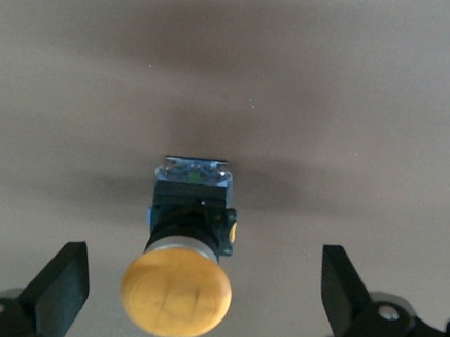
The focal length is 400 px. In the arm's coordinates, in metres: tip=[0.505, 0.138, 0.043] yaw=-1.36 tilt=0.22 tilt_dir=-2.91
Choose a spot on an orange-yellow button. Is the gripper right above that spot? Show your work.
Orange-yellow button: pixel (177, 299)
Spot straight below the gripper: (209, 254)
Error right in the picture ~ -0.009 m
Error up in the picture ~ 0.008 m (measured in the arm's xy plane; from this camera angle, the point appears below the landing spot)
Picture right, in the arm's axes = (cos(yaw), sin(yaw)) = (cos(-1.36), sin(-1.36)) = (0.209, -0.978)
Picture up, in the arm's axes = (-sin(yaw), cos(yaw)) = (0.978, 0.209)
Move = error right * picture right + error up * picture up = -0.009 * (0.209, -0.978) + 0.008 * (0.978, 0.209) = (0.006, 0.010) m
New position = tip + move = (0.505, 0.138) + (0.006, 0.010) = (0.511, 0.148) m
Distance to move = sqrt(0.006**2 + 0.010**2) = 0.012 m
Lined up (within 0.02 m)? 0.012 < 0.02, so yes
